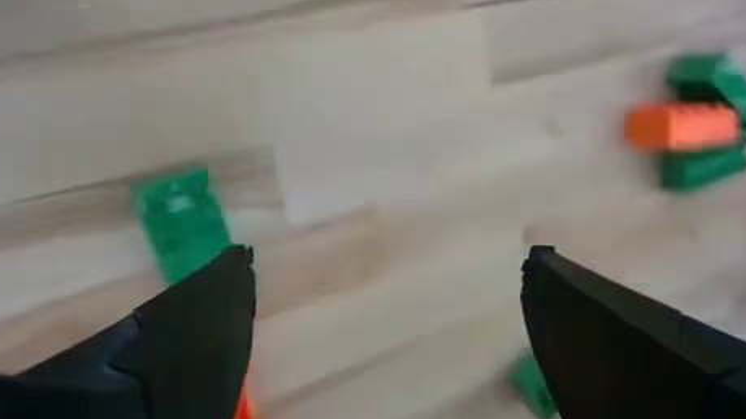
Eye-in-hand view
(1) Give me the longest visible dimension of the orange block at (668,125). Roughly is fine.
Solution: Around 3 inches
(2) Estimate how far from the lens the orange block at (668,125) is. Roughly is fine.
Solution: Around 12 inches
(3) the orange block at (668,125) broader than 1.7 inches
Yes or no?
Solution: No
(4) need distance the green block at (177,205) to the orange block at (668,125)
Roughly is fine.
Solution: Around 11 inches
